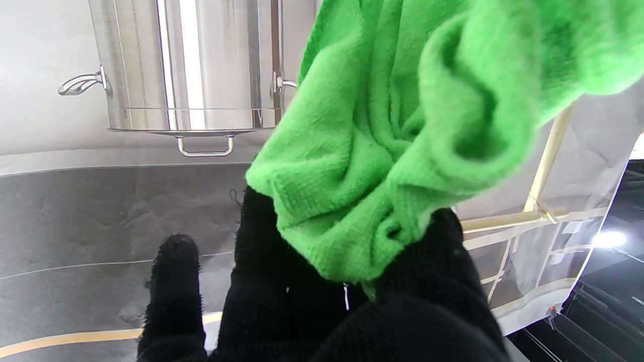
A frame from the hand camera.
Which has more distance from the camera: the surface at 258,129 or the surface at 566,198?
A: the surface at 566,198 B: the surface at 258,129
A
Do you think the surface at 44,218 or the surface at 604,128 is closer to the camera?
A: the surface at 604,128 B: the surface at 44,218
B
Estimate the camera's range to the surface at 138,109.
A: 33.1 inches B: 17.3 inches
B
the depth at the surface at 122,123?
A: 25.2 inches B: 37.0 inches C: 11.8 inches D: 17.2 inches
D
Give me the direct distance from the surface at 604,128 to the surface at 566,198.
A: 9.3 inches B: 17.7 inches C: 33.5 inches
A
